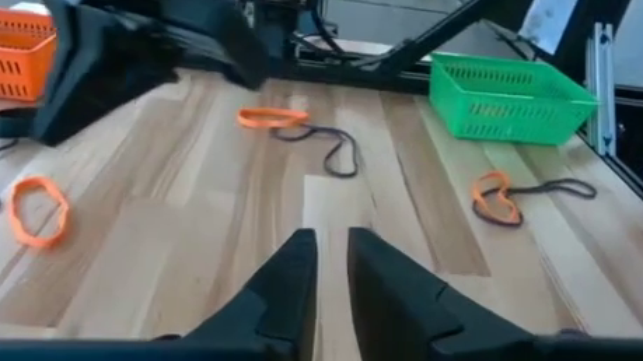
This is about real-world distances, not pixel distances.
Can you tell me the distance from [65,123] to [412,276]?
22.3 centimetres

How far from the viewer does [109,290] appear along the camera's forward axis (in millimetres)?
261

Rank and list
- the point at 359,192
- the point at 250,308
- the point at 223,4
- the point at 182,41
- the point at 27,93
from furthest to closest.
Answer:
the point at 27,93 > the point at 359,192 > the point at 182,41 > the point at 223,4 > the point at 250,308

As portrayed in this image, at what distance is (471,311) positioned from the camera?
6.7 centimetres

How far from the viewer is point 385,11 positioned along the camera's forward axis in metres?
3.87

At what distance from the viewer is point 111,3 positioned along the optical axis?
22.6 cm

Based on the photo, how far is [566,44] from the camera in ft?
1.80

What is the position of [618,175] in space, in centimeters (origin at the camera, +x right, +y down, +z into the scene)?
(29.5, -0.5, 46.8)

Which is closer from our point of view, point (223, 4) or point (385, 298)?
point (385, 298)

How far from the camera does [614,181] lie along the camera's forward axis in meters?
0.46

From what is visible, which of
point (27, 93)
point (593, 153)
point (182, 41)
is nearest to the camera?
point (182, 41)

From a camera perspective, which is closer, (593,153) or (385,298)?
(385,298)

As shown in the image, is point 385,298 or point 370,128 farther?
point 370,128

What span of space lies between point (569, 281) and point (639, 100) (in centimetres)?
40.3

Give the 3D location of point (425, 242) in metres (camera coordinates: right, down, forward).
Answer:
(0.076, 0.046, 0.340)

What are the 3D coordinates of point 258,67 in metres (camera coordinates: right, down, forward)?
(-0.032, -0.056, 0.223)

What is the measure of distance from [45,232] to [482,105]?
1.303 ft

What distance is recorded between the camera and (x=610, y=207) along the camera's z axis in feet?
1.36

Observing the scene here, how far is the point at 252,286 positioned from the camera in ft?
0.24

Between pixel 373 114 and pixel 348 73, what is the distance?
79 millimetres

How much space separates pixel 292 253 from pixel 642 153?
2.210ft

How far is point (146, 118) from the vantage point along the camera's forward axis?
431mm

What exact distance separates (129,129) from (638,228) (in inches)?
17.83
